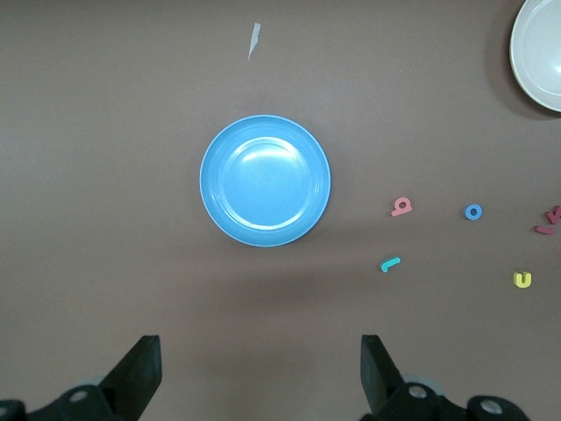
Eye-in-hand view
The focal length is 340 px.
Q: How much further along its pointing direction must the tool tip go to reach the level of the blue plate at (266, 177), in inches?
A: 14.7 in.
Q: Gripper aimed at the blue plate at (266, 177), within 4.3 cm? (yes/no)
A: No.
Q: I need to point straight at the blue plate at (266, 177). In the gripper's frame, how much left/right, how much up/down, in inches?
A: Left: 0.7 in, then up: 3.4 in.
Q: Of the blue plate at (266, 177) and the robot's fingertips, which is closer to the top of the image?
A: The blue plate at (266, 177).
